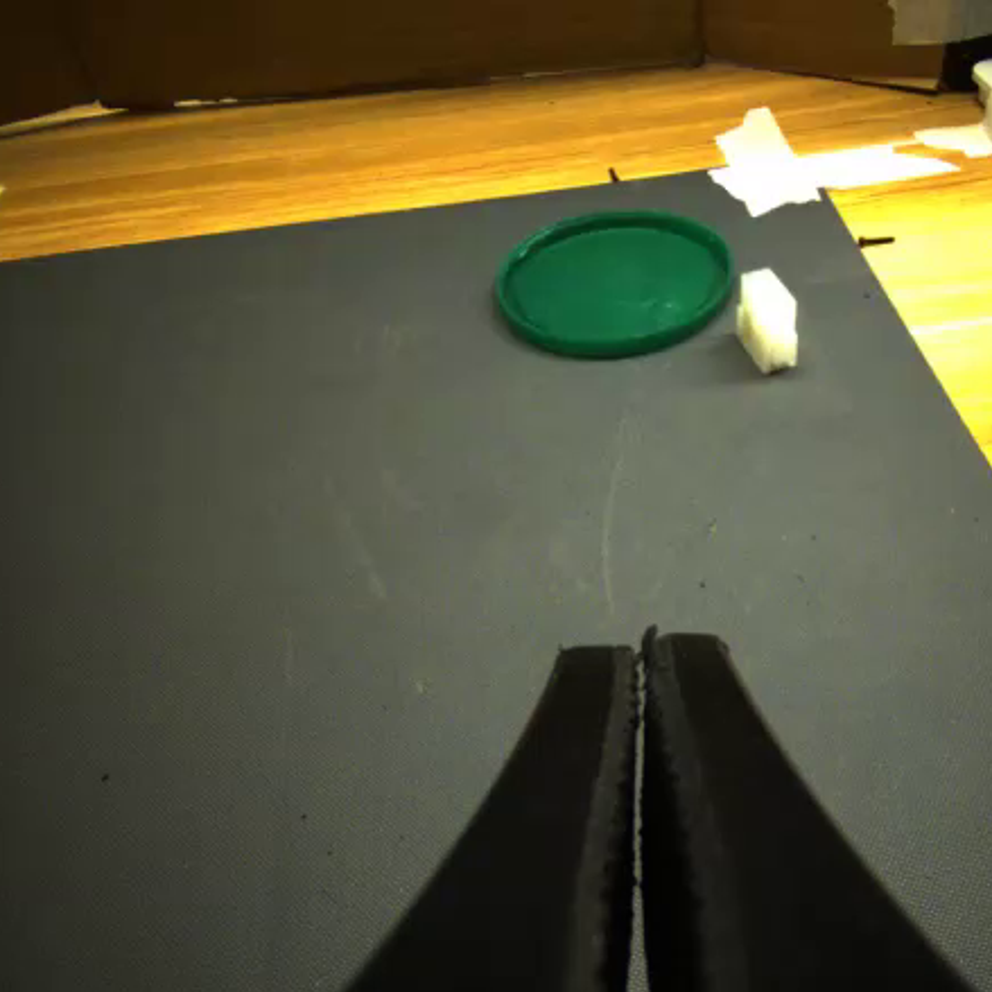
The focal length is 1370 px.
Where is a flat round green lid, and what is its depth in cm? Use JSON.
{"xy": [618, 283], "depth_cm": 42.8}
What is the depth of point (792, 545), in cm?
33.9
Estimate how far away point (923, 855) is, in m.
0.274
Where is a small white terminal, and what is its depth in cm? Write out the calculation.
Location: (764, 317)
Opposite edges: (763, 270), (770, 374)
Span in the image = sqrt((770 - 763)**2 + (374 - 270)**2) = 104 px
Physical span ~ 3.0 cm
Depth = focal length * physical span / span in the image = 1370 * 3.0 / 104 = 39.5 cm
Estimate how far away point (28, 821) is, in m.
0.295
